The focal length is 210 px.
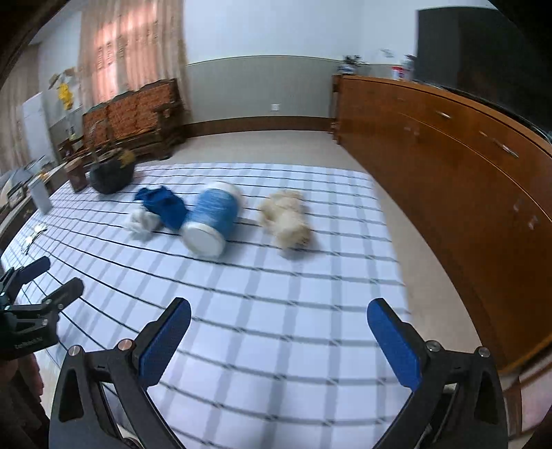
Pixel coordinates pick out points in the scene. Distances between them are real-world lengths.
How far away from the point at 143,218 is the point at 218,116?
2.460 m

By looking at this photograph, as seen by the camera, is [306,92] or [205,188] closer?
[205,188]

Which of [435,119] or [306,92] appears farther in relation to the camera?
[306,92]

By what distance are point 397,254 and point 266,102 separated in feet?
7.253

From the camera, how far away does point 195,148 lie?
1.952 m

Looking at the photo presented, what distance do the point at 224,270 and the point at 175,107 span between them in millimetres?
2463

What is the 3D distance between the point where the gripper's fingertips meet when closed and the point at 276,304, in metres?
0.086

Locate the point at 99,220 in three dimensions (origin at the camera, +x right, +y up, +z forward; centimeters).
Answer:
(-38.0, 3.8, 33.0)

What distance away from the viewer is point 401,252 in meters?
0.888

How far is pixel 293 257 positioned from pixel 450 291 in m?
0.909

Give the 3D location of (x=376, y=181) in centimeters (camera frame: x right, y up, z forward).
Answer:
(72.5, 42.1, 140.2)

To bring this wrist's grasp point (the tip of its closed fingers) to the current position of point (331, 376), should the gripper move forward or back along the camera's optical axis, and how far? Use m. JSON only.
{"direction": "forward", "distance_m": 0.022}

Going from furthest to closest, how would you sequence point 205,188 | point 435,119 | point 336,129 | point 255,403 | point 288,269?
point 336,129
point 435,119
point 205,188
point 288,269
point 255,403

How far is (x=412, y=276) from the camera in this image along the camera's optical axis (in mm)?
782

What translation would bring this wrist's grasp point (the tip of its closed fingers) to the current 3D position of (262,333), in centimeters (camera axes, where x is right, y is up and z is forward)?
(-1.6, -5.2, 5.6)

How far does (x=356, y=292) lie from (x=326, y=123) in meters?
2.662

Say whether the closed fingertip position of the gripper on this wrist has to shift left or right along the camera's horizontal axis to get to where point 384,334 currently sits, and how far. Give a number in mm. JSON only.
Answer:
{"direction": "right", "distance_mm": 48}

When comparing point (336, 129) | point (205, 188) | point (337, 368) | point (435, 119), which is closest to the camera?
point (337, 368)

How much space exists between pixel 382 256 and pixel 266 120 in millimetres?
2520

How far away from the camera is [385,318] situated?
83 millimetres

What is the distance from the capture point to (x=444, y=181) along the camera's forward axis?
741mm

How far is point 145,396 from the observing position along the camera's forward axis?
0.041 meters

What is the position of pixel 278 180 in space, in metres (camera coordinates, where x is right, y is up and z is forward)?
(0.000, 0.116, 0.409)

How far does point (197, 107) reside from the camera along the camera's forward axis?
2.068m

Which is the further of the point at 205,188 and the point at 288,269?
the point at 205,188

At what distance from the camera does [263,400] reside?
5.38 inches

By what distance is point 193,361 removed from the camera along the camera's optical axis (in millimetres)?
161
